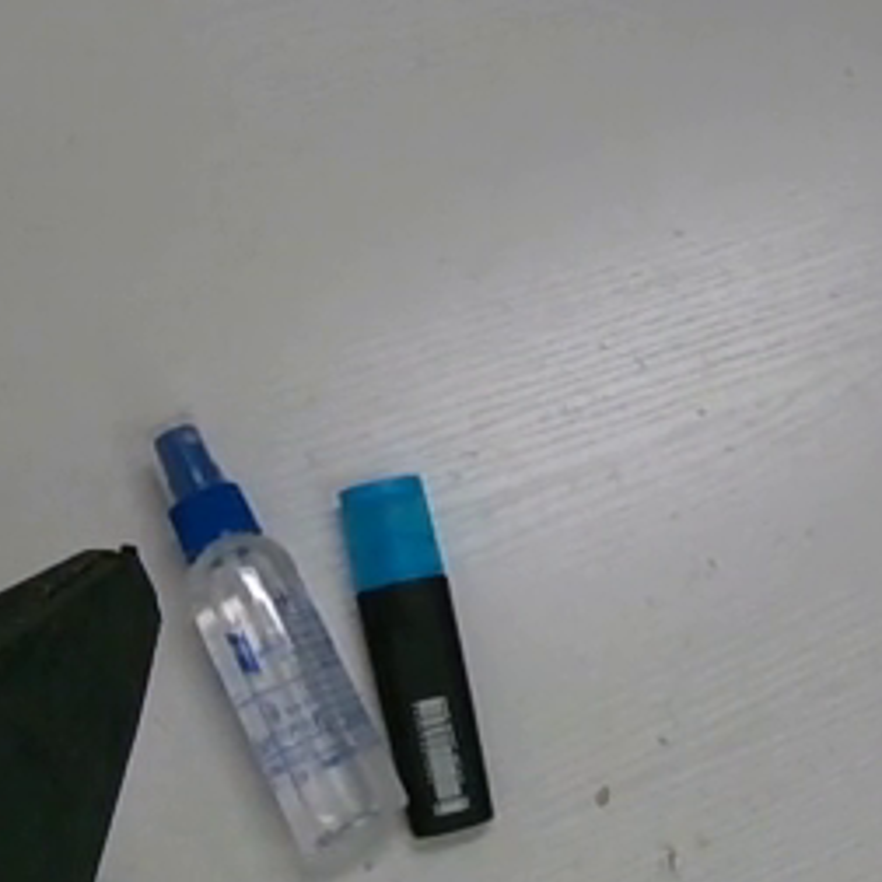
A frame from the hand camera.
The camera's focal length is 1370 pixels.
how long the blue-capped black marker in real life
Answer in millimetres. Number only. 104
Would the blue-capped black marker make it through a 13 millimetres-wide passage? no
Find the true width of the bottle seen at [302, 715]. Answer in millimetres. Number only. 32
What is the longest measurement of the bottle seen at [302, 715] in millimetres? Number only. 130
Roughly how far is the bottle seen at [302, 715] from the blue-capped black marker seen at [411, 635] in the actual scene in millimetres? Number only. 38
